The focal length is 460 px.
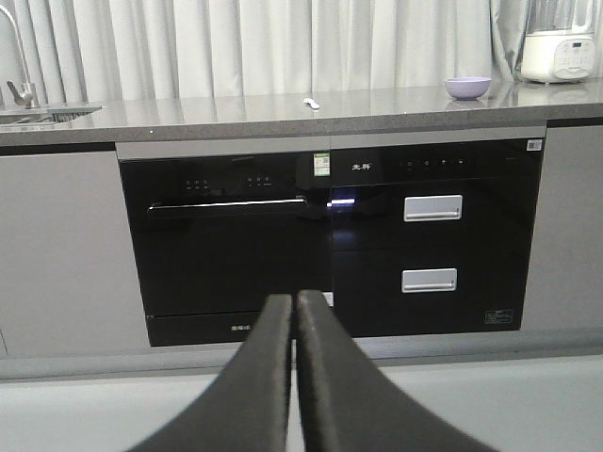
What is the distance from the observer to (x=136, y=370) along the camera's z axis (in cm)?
154.3

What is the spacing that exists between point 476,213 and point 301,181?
50.5cm

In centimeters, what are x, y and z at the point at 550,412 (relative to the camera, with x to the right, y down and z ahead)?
(73.5, 58.2, 133.7)

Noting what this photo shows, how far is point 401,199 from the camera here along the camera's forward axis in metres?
1.346

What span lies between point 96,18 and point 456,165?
56.29 inches

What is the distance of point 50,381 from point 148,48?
1.232 m

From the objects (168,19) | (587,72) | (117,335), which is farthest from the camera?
(168,19)

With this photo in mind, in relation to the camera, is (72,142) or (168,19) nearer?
(72,142)

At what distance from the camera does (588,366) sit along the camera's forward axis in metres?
1.461

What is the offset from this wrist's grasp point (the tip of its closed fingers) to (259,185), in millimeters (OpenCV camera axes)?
(-87, -89, 1206)

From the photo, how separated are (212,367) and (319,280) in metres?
0.472

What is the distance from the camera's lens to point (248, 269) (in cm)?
141.5

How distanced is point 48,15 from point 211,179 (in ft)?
3.429

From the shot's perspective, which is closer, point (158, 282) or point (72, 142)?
point (72, 142)

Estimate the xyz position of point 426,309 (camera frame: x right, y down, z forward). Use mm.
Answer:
(426, 322, 1481)

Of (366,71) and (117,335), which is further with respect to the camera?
(366,71)

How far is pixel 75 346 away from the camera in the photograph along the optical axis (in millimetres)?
1502

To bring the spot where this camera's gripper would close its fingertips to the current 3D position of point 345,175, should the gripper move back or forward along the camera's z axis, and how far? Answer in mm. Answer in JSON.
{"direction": "forward", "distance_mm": 1198}

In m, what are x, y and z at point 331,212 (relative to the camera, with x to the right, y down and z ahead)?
(0.118, 0.016, 1.356)

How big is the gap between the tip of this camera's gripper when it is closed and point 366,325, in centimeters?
144.1

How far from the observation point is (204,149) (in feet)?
4.221

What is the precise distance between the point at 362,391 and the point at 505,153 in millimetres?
1365

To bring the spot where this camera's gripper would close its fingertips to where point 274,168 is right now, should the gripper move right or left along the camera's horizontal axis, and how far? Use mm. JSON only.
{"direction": "left", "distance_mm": 44}

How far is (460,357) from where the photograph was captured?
1.532 m

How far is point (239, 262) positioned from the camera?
140.5 cm

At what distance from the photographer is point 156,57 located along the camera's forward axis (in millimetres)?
1828

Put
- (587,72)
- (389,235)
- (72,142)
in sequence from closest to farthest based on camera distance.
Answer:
(72,142) < (389,235) < (587,72)
